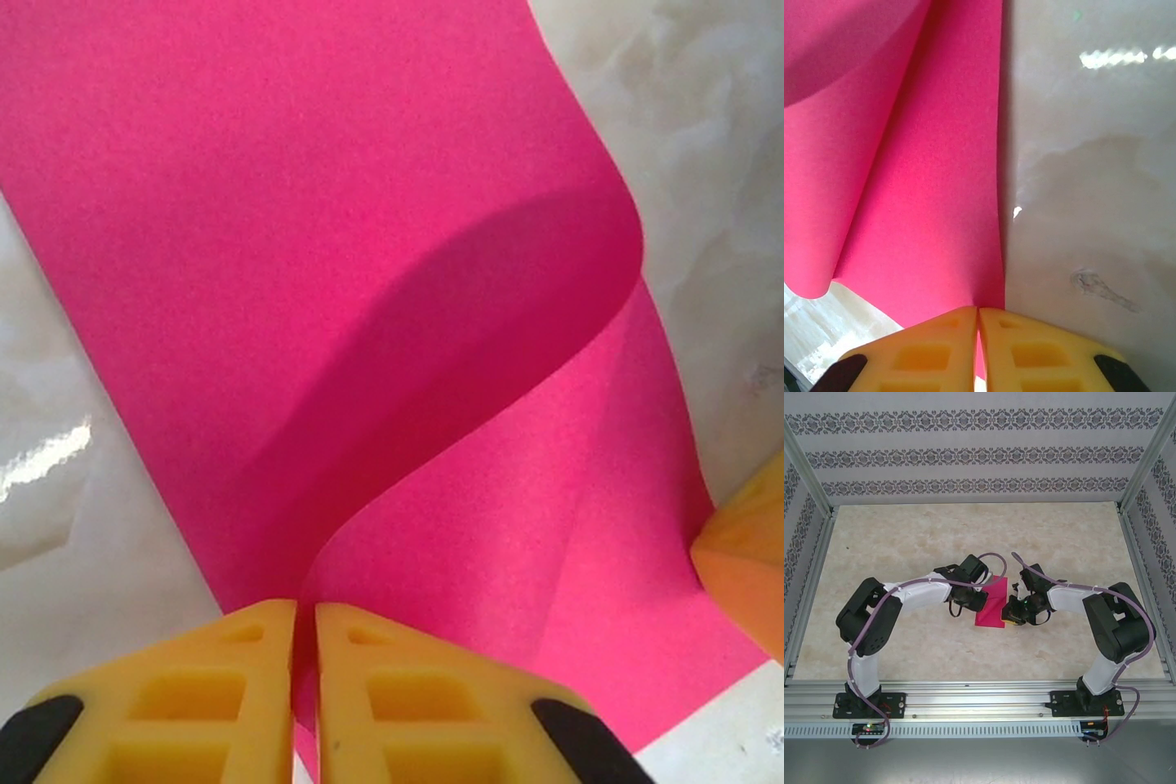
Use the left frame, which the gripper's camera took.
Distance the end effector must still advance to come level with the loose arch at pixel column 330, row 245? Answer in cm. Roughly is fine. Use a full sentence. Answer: Looking down the gripper's axis, the fingertips are behind the loose arch at pixel column 330, row 245 by 4cm.
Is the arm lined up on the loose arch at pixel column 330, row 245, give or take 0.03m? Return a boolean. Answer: false
